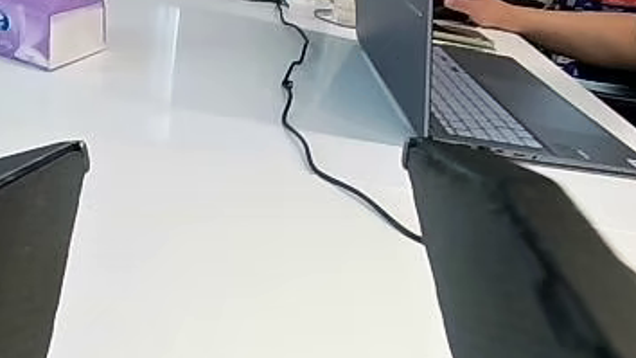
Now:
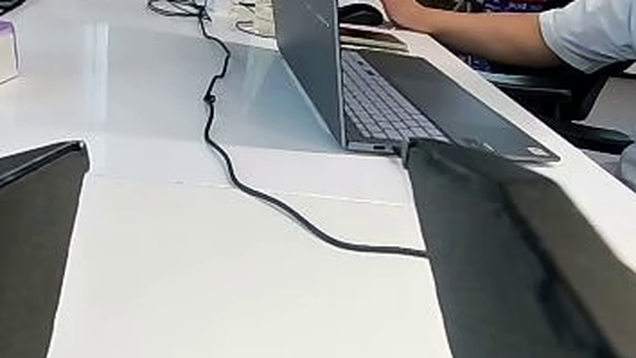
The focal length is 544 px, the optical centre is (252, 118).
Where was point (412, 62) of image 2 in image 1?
[499, 61]
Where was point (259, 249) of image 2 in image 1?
[336, 237]
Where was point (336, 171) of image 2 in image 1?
hidden
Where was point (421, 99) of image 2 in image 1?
[509, 100]
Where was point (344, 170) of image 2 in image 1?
hidden
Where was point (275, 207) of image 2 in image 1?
[350, 195]
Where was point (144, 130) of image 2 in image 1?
[222, 110]
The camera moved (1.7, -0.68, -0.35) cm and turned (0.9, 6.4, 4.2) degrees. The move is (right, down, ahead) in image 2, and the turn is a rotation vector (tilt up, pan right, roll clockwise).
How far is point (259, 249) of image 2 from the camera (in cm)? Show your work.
Match in image 1: (336, 237)
Lens distortion: small
Without the rotation = (336, 237) rotated by (-0.9, -6.4, -4.2) degrees = (284, 240)
Shift in x = 284 - 259 = 25 px
Pixels from centre = 284 - 252 = 32 px
Depth = (focal length * move right - pixels from centre * move ahead) / shift = (544 * 1.7 - 32 * (-0.35)) / 25 = (924.8 - (-11.2)) / 25 = 936 / 25 = 37.4 cm
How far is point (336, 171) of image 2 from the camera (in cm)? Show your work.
Match in image 1: hidden, so can't triangulate
Depth: about 50.2 cm
